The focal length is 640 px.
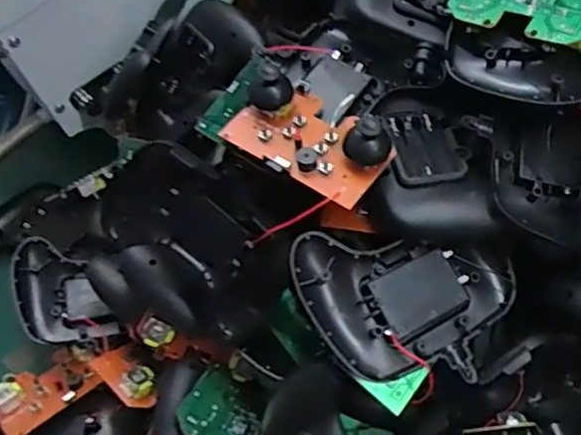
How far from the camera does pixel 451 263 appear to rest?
368 mm

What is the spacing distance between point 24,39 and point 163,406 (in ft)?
0.990

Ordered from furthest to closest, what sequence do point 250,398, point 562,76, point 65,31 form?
1. point 65,31
2. point 250,398
3. point 562,76

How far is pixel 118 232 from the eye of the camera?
0.425 meters

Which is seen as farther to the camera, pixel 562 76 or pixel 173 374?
pixel 173 374

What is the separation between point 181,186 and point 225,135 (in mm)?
40

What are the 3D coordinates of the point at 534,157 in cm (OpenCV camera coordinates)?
(14.1, -3.4, 35.4)

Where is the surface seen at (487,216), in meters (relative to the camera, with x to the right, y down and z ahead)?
(0.112, 0.000, 0.350)

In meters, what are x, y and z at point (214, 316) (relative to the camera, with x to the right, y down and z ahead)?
(-0.047, 0.063, 0.424)

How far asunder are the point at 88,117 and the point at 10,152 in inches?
3.41

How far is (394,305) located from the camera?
352mm

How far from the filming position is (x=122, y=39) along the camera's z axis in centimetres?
59.0

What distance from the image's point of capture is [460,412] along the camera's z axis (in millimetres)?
372

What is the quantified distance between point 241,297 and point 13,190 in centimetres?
37.4

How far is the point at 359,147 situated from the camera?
13.54 inches

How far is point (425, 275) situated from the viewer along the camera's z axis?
359mm

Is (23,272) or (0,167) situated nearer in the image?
(23,272)

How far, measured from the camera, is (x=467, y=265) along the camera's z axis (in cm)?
37.0

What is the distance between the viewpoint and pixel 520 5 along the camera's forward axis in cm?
34.4

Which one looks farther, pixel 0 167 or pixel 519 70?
pixel 0 167

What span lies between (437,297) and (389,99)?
0.418ft

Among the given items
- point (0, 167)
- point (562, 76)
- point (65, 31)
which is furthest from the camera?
point (0, 167)

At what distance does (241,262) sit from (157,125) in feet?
0.602
